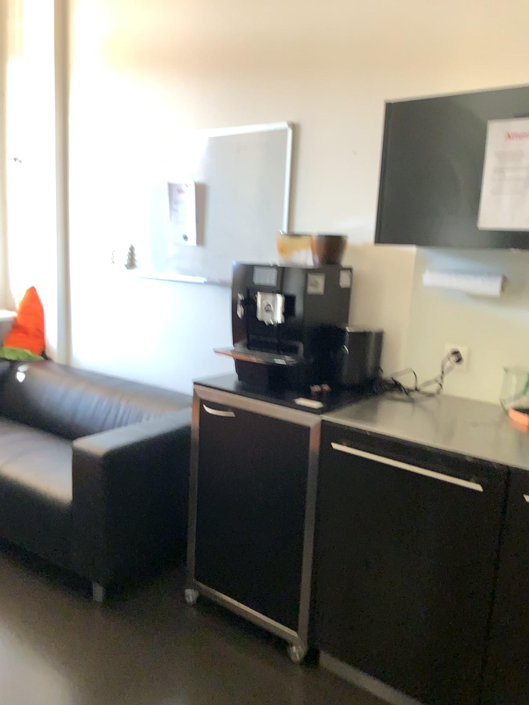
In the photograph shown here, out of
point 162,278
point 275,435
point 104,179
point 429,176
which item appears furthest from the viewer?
point 104,179

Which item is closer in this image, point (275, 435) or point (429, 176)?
point (429, 176)

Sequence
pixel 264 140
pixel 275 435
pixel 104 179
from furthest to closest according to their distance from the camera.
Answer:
pixel 104 179
pixel 264 140
pixel 275 435

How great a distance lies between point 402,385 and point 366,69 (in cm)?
123

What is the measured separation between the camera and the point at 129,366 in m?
3.31

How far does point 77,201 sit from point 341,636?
275cm

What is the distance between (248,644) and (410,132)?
5.98ft

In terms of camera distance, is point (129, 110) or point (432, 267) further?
point (129, 110)

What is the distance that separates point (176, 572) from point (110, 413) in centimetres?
89

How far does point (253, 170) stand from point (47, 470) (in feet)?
5.16

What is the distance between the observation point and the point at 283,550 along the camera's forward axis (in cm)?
201

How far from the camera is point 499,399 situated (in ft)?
6.84

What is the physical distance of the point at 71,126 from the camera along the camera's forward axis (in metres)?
3.41

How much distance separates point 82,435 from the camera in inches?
121

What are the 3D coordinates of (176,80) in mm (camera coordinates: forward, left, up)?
(2865, 436, 1320)

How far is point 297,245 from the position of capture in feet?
8.14

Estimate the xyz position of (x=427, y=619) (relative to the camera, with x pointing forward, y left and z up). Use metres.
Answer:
(1.68, -0.46, -0.77)

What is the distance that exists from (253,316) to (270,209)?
67cm

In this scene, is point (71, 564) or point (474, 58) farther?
point (71, 564)

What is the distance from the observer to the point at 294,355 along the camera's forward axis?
2.12 meters

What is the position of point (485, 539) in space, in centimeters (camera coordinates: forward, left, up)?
(155, -58, -50)

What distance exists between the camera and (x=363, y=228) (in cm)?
233

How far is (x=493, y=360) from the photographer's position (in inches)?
82.0
